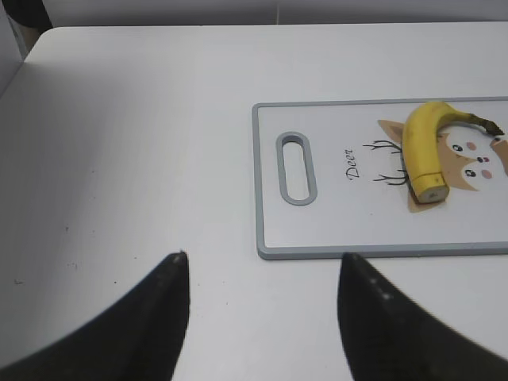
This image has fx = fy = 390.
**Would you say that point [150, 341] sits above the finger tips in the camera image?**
no

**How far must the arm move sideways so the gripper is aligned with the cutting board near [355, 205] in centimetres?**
10.2 to the right

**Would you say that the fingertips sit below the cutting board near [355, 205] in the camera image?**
yes

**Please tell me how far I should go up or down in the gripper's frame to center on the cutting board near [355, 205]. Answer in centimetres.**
10.3 down

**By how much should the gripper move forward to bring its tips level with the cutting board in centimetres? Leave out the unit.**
28.1

